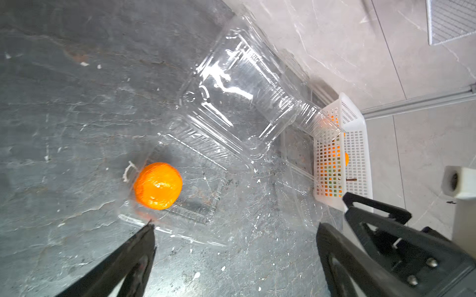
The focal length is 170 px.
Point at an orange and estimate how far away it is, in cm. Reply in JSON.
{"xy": [157, 185], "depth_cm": 20.5}
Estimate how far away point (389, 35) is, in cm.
42.1
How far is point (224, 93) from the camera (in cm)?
34.6
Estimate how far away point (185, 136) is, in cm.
27.9
